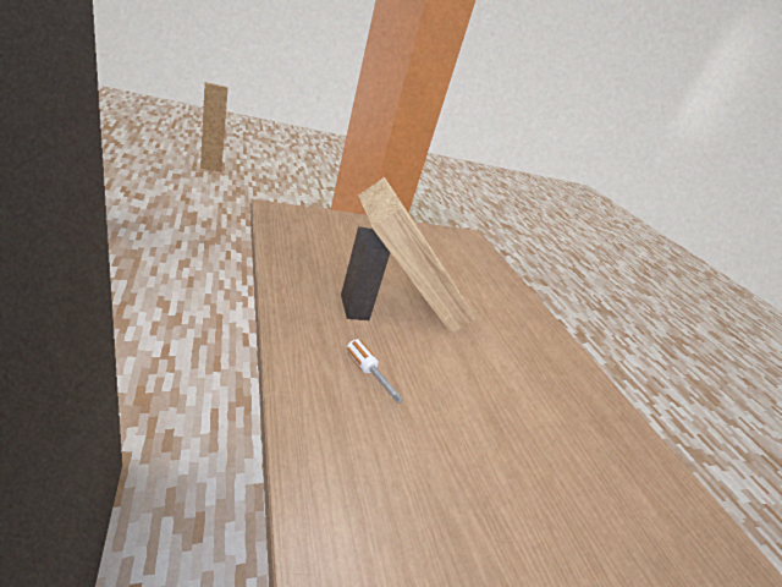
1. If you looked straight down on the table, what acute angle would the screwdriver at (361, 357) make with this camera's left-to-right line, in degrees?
53
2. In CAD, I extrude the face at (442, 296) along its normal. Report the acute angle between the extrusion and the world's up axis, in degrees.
90
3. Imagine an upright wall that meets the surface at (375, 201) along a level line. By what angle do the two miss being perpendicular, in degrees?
47
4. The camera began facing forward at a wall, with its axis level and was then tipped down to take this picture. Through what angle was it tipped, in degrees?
31
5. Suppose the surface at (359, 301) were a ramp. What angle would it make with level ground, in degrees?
90
